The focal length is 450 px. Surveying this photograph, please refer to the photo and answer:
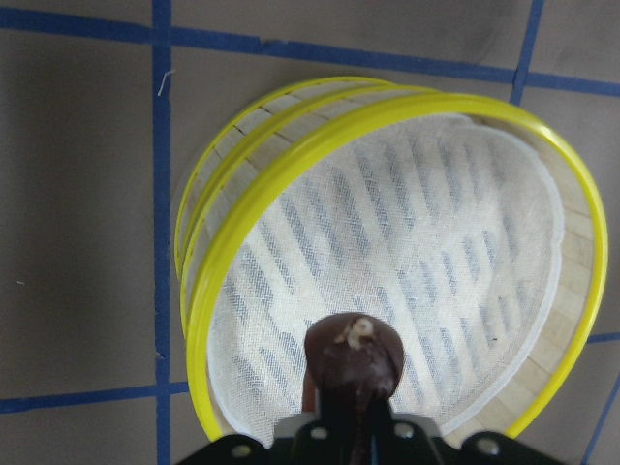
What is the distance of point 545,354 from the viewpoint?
0.273m

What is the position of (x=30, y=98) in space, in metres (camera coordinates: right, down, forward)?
(-0.152, -0.071, 0.238)

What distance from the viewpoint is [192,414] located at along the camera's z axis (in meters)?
0.342

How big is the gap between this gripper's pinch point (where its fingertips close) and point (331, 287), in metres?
0.079

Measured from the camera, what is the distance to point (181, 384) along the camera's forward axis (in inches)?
13.01

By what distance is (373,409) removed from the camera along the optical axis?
129 millimetres

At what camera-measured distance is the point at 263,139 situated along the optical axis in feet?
0.688

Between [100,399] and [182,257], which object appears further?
[100,399]

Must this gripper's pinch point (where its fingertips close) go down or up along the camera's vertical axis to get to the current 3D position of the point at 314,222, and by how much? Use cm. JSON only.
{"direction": "up", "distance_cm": 6.3}

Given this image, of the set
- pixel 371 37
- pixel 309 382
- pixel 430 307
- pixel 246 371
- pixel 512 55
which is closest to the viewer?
pixel 309 382

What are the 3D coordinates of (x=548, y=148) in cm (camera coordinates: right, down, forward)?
(11.5, -4.1, 22.0)

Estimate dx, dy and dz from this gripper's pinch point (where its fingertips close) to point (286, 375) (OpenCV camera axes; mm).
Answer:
(-27, 20, 84)

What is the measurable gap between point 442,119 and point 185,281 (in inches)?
5.74

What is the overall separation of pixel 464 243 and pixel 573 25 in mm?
199

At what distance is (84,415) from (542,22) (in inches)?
16.68

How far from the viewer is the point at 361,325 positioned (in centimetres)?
14.0

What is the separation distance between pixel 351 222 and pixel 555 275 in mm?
136

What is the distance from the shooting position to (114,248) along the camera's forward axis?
0.280m

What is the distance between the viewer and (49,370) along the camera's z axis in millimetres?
296

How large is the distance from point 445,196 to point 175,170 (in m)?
0.159

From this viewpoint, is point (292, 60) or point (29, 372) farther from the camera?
point (29, 372)

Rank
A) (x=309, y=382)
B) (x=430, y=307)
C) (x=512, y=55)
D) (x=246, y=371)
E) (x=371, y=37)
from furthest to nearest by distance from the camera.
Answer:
(x=512, y=55) → (x=371, y=37) → (x=430, y=307) → (x=246, y=371) → (x=309, y=382)

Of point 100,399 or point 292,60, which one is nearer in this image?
point 292,60

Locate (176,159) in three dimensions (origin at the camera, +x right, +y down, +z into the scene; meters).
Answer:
(-0.083, -0.044, 0.272)

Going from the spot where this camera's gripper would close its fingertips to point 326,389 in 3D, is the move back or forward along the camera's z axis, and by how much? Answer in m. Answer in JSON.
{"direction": "back", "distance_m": 0.025}

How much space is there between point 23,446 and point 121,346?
0.101 metres

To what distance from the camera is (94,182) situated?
26.3cm
